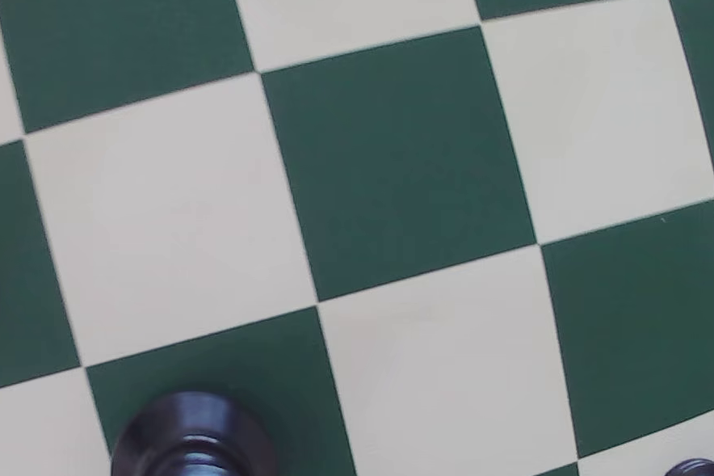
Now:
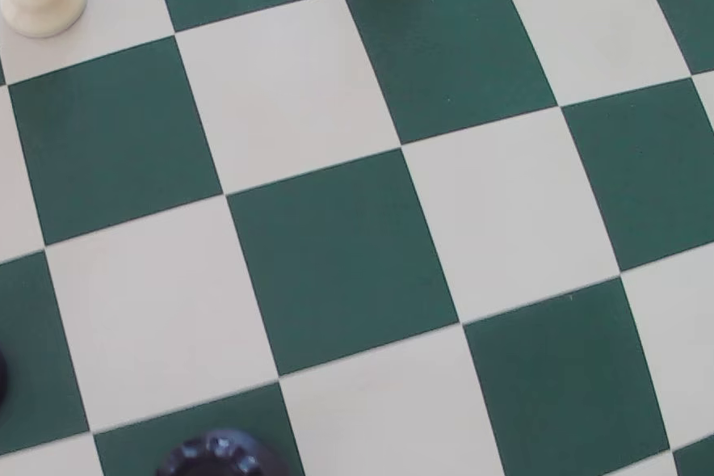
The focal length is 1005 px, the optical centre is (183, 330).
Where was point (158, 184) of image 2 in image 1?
[171, 57]
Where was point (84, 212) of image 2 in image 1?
[76, 90]
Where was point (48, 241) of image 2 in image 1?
[29, 128]
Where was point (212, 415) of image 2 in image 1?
[234, 346]
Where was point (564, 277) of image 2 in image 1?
[660, 196]
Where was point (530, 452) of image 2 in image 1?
[603, 394]
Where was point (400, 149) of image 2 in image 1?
[479, 27]
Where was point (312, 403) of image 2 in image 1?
[357, 332]
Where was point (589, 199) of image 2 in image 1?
[686, 103]
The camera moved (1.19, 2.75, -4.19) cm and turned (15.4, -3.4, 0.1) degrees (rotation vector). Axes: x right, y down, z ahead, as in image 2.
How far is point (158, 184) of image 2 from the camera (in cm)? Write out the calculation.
Same point in image 1: (171, 57)
Lens distortion: too large to triangulate
Depth by eye ≈ 19.7 cm
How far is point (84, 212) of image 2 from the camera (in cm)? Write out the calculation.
Same point in image 1: (76, 90)
Lens distortion: too large to triangulate
Depth by eye ≈ 19.8 cm
